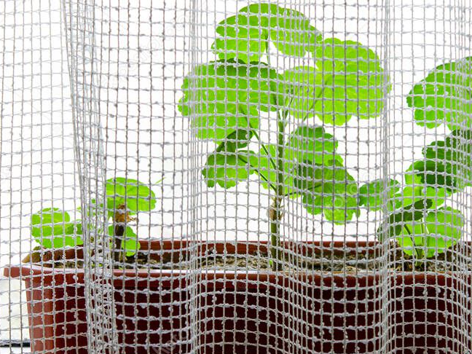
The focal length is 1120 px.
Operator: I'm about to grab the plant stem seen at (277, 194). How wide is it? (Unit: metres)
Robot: 0.006 metres, roughly.
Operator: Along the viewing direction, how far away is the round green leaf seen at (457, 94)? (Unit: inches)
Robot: About 26.2 inches.
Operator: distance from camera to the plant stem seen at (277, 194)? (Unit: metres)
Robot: 0.682 metres from the camera.
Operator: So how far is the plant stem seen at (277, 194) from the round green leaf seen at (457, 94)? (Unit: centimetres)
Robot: It's about 12.4 centimetres.
